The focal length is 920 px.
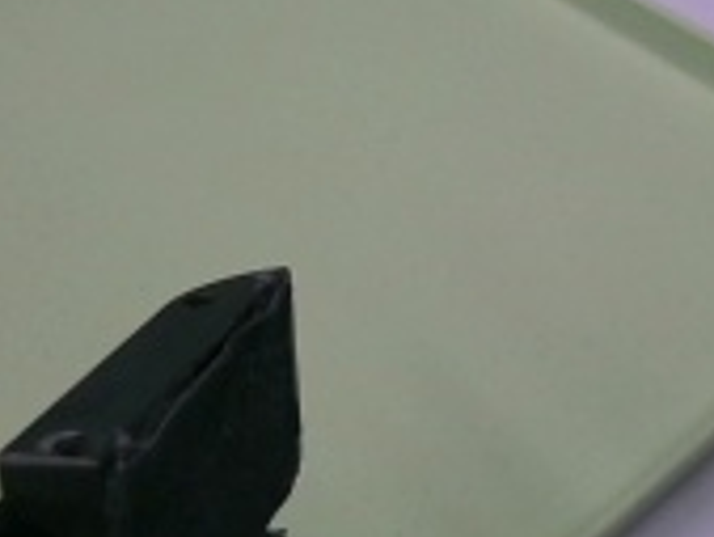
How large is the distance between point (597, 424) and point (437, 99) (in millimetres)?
116

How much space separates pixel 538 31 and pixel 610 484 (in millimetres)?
151

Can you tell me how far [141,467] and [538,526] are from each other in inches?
4.79

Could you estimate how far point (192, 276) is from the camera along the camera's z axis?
24.0cm

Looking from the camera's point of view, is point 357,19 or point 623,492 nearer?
point 623,492

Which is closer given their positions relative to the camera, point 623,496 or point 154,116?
point 623,496

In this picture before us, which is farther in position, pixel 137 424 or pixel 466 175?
pixel 466 175

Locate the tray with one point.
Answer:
(183, 128)

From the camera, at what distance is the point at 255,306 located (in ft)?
0.287

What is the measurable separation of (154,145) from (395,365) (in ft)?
0.367

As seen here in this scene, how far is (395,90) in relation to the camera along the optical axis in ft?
0.890

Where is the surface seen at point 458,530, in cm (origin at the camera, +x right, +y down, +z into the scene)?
(2.0, 5.1, 17.8)

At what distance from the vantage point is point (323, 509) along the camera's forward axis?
0.618 feet

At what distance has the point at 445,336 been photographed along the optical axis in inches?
8.24

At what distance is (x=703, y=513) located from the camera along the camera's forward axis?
0.170 m

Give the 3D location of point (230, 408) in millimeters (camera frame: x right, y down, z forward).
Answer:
(-10, 12, 81)

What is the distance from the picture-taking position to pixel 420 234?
23.1 centimetres

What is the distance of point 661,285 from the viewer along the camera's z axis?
0.204 meters
